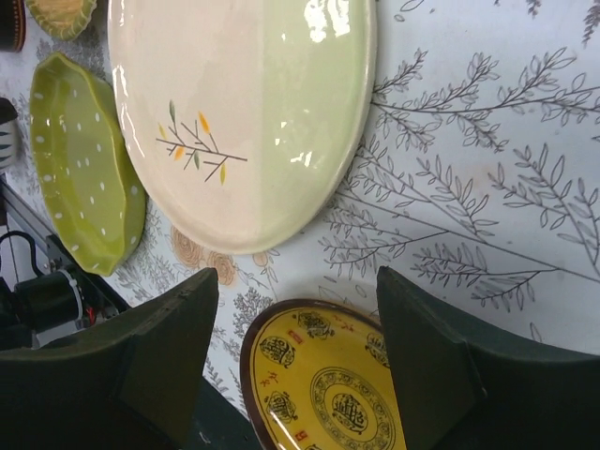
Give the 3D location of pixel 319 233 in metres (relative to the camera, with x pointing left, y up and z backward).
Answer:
(-0.010, -0.002, -0.194)

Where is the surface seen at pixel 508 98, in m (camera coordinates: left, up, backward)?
(-0.072, 0.045, -0.127)

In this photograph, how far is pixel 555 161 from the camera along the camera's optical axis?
0.12m

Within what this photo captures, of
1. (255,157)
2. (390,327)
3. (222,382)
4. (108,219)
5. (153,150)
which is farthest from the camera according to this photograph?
(108,219)

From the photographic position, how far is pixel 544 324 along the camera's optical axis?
5.35 inches

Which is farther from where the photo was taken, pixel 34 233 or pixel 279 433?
pixel 34 233

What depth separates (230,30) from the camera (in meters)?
0.19

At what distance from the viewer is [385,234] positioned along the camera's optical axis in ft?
0.56

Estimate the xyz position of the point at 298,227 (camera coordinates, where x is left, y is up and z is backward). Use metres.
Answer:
(0.001, 0.001, -0.187)

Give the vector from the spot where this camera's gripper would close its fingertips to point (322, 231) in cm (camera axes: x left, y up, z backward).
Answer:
(-1.3, 1.8, -4.3)

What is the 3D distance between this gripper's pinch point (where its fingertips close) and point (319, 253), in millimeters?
50

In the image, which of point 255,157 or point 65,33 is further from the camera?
point 65,33

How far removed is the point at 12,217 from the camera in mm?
598

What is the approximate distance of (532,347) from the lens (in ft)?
0.23

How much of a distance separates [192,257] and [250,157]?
111 millimetres

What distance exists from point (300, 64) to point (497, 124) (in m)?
0.09

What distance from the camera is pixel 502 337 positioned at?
7.9cm

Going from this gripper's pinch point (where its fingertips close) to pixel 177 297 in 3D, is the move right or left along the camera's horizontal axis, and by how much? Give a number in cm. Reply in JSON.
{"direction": "left", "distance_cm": 3.5}

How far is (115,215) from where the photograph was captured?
32.4 centimetres

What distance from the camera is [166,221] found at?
11.41 inches

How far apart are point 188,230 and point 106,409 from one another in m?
0.19

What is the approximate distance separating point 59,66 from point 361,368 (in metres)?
0.33

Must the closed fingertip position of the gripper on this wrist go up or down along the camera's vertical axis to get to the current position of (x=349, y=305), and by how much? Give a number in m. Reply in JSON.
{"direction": "down", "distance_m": 0.021}

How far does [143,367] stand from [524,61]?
0.475ft

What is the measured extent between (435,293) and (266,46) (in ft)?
0.46

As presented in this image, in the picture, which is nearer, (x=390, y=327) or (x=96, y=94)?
(x=390, y=327)

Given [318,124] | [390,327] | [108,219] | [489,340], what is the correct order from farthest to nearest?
[108,219] → [318,124] → [390,327] → [489,340]
